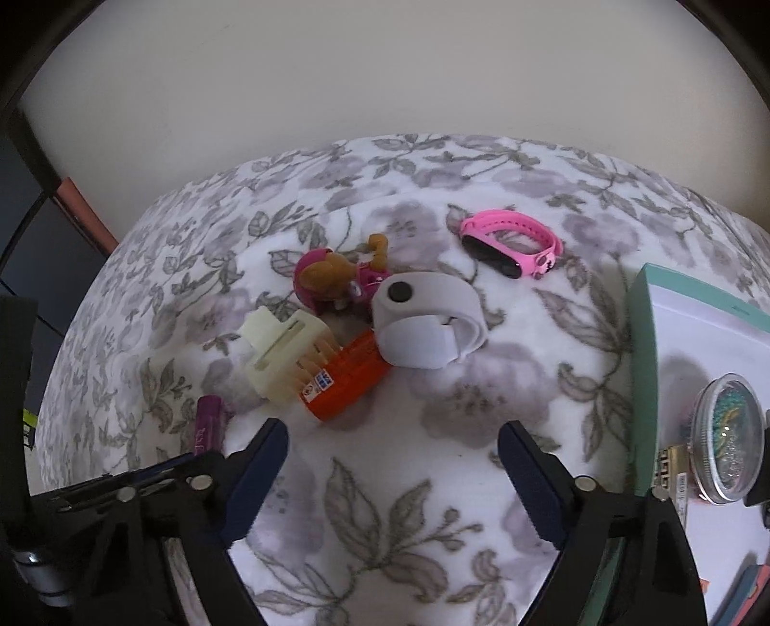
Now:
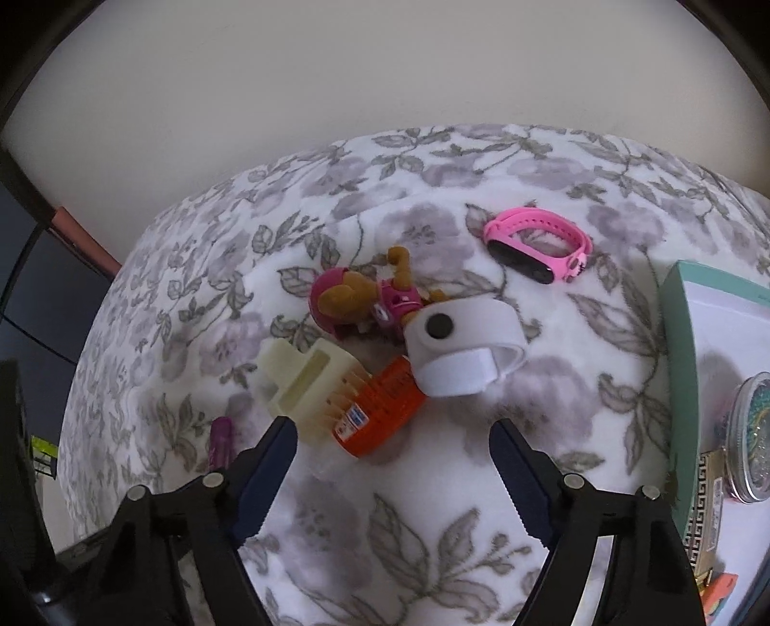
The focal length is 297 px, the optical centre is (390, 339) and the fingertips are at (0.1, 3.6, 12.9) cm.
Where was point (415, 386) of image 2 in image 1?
[379, 354]
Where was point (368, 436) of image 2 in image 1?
[332, 400]
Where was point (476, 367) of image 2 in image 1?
[438, 345]
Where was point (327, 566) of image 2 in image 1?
[282, 529]
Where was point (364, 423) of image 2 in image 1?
[329, 385]
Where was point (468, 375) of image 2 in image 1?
[428, 348]
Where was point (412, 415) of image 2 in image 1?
[375, 383]
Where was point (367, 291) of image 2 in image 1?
[346, 270]
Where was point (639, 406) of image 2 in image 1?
[600, 397]
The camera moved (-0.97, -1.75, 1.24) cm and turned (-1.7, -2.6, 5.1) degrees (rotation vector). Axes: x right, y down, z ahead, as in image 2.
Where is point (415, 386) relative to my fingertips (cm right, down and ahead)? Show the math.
In image 1: (379, 354)
Lens distortion: small
With the camera's turn undone = (379, 354) rotated by (1.7, 2.6, -5.1) degrees = (393, 345)
Parallax in y = 345 - 386 = -41 px
Pixels from centre = 345 - 339 = 6 px
Depth = (focal length × move down - pixels from centre × move ahead) / parallax = (297 × (-1.75) - 6 × 1.24) / (-41) = (-519.75 - 7.44) / (-41) = -527.19 / (-41) = 12.9 cm
Right of the camera = (x - centre x) × depth / focal length = (415 - 390) × 12.9 / 297 = 1.1 cm
Down from the camera = (y - centre y) × depth / focal length = (386 - 339) × 12.9 / 297 = 2.0 cm
Offset = (right, down, depth) - fingertips = (1.1, 2.0, 12.9) - (0.1, 3.6, 12.9) = (1.0, -1.6, 0.0) cm
Would the fingertips close on that exact spot? maybe
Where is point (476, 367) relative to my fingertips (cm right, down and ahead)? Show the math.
In image 1: (438, 345)
Lens distortion: small
With the camera's turn undone = (438, 345) rotated by (1.7, 2.6, -5.1) degrees = (452, 331)
Parallax in y = 331 - 367 = -36 px
Pixels from centre = 331 - 339 = -8 px
Depth = (focal length × move down - pixels from centre × move ahead) / parallax = (297 × (-1.75) - (-8) × 1.24) / (-36) = (-519.75 - (-9.92)) / (-36) = -509.83 / (-36) = 14.2 cm
Right of the camera = (x - centre x) × depth / focal length = (476 - 390) × 14.2 / 297 = 4.1 cm
Down from the camera = (y - centre y) × depth / focal length = (367 - 339) × 14.2 / 297 = 1.3 cm
Offset = (right, down, depth) - fingertips = (4.1, 1.3, 14.2) - (0.1, 3.6, 12.9) = (4.0, -2.3, 1.3) cm
Would the fingertips close on that exact spot? no
